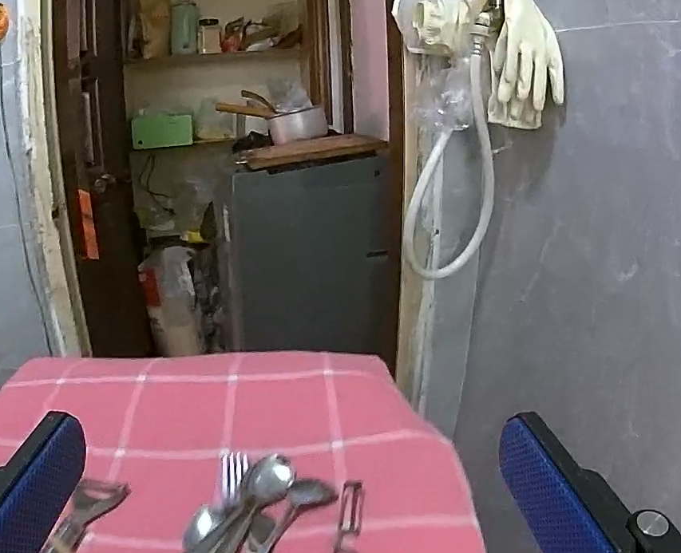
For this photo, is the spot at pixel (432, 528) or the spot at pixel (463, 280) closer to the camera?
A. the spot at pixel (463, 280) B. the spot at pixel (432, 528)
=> B.
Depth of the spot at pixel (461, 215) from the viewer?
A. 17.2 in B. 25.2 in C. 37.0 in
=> C.
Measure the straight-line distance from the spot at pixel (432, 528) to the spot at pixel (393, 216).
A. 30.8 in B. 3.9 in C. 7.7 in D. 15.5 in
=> A.
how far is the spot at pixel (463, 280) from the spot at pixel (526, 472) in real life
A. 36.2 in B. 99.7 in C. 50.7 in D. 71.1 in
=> A.
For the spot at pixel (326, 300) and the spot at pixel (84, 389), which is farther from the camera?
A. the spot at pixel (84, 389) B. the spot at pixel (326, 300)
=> B.
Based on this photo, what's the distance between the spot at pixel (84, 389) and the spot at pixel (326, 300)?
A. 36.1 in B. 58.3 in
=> A.
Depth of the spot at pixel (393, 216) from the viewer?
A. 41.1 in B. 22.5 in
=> A.
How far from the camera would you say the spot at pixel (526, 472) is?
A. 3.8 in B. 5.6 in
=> A.
